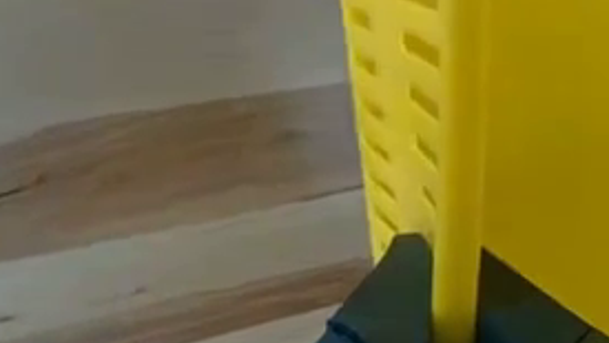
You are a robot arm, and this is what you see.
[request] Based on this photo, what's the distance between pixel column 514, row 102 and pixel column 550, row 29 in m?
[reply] Looks like 0.019 m.
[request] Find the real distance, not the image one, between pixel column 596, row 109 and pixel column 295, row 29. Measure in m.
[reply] It's about 0.145 m.
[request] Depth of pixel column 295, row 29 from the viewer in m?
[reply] About 0.284 m from the camera.
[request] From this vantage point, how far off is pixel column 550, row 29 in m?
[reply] Somewhere near 0.161 m.
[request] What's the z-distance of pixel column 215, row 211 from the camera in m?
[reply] Close to 0.280 m.
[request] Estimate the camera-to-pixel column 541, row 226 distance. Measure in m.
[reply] That's 0.171 m.
